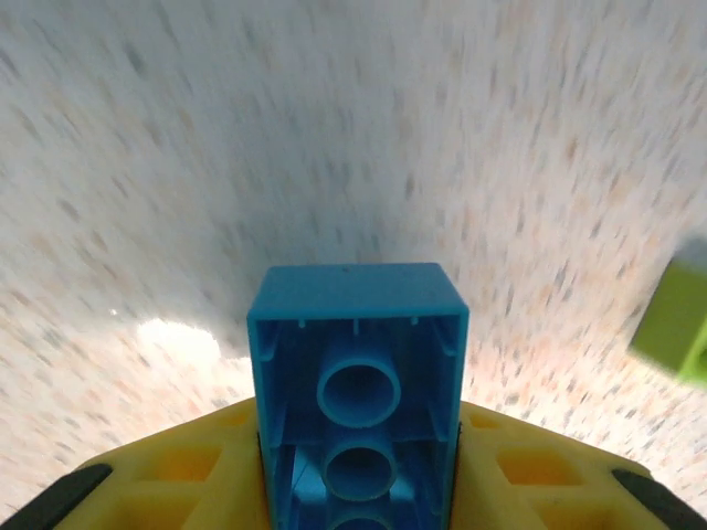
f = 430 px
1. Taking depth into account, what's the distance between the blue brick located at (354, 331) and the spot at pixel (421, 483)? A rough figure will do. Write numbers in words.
Four centimetres
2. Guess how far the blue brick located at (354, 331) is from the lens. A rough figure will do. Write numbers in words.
Seven centimetres
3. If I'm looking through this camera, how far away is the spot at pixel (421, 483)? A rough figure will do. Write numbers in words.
Eight centimetres
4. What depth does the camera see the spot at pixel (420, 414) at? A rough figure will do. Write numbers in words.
Eight centimetres
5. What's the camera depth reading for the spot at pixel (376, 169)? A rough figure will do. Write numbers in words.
Eleven centimetres
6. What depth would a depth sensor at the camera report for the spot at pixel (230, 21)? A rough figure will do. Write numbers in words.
Ten centimetres
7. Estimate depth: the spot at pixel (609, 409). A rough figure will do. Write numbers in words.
Fourteen centimetres
